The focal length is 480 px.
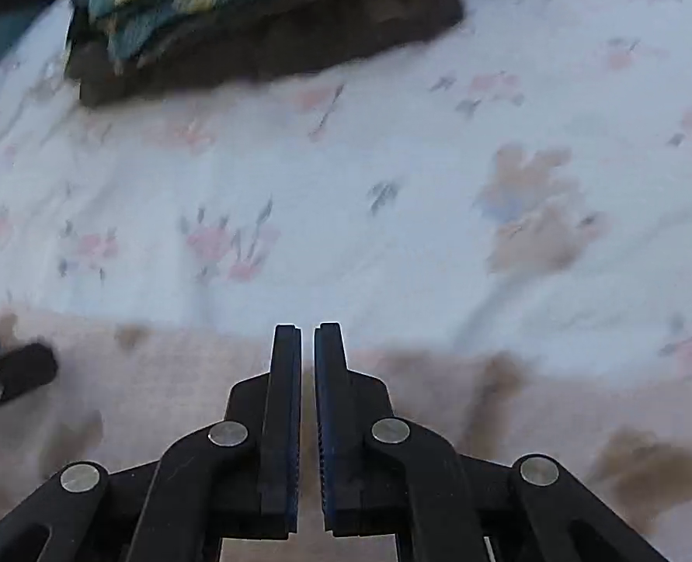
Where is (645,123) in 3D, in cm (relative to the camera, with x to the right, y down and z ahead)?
(17.0, -8.0, 21.8)

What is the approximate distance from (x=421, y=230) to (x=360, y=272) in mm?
34

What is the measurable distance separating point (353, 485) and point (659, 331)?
166 mm

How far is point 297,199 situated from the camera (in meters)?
0.236

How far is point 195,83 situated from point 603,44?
0.922 feet

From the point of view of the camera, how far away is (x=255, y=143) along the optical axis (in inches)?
10.35

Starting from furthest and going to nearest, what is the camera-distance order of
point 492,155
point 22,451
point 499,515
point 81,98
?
point 81,98, point 492,155, point 22,451, point 499,515

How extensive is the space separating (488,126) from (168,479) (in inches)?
9.31

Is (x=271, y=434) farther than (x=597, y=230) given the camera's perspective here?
No

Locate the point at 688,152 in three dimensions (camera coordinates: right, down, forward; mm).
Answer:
(187, -61, 202)

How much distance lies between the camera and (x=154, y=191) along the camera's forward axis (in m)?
0.269

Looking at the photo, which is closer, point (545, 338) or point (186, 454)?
point (186, 454)

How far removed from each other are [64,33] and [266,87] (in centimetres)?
29.1

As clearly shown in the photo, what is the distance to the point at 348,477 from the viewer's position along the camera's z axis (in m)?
0.077

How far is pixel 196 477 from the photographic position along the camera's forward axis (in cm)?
7.1

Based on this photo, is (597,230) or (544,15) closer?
(597,230)

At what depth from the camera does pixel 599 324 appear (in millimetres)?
184

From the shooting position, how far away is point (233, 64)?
11.21 inches

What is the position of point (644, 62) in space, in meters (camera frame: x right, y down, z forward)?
(0.194, -0.129, 0.237)

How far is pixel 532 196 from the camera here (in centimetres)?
22.0

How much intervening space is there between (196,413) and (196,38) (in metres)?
0.224

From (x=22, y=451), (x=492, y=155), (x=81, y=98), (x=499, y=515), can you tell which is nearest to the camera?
(x=499, y=515)

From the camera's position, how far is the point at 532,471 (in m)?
0.074
